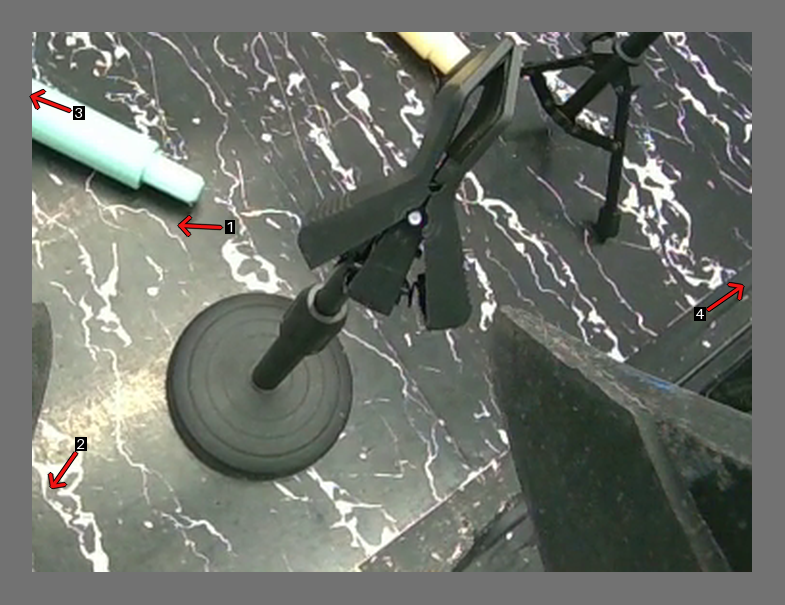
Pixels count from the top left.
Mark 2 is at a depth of 15.3 inches.
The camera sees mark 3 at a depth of 16.6 inches.
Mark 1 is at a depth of 18.2 inches.
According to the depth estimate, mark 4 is 23.9 inches from the camera.
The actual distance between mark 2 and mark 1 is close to 6.8 inches.
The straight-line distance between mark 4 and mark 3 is 20.6 inches.
